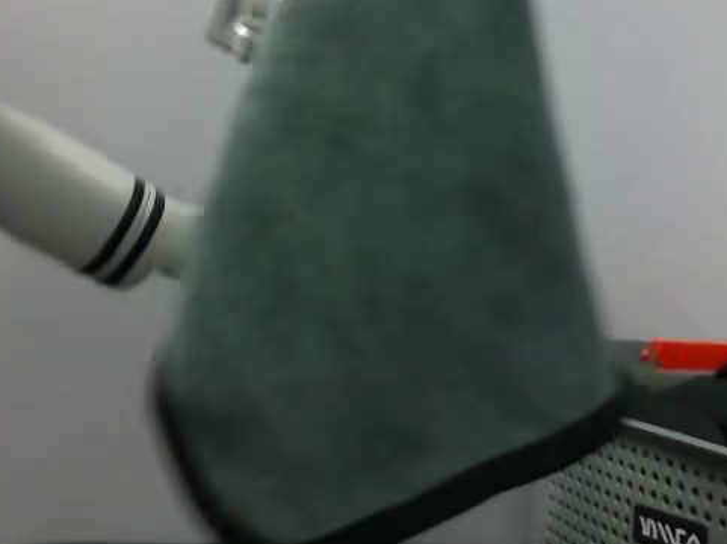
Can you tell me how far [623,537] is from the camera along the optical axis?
1.821ft

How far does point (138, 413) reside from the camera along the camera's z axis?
761mm

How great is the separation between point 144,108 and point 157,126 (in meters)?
0.018

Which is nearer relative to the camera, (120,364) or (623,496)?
(623,496)

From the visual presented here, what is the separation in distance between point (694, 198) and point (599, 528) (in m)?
0.385

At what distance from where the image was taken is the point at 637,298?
0.837 meters

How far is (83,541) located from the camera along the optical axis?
75.3 centimetres

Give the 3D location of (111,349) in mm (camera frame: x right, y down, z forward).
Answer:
(-203, 62, 754)

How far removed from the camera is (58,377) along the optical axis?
0.748m

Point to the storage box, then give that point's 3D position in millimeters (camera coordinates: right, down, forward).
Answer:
(715, 529), at (187, 136, 485)

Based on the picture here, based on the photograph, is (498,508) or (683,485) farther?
(498,508)

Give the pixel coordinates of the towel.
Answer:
(398,257)

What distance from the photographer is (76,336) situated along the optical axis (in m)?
0.749

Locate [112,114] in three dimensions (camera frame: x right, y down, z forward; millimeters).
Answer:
(-200, -126, 741)

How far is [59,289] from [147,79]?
182mm

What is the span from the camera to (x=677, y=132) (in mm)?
835

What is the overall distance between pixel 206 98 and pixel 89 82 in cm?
9.0

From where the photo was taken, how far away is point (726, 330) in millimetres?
856

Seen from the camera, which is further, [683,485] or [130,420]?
[130,420]
